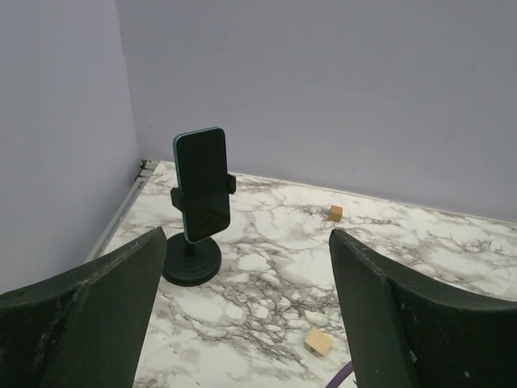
I'd like to know the width of the wooden cube at (317, 343). In metres, please.

0.035 metres wide.

Of the two, the wooden cube at (317, 343) and the black phone stand at (191, 264), which one is farther back?

The black phone stand, by depth.

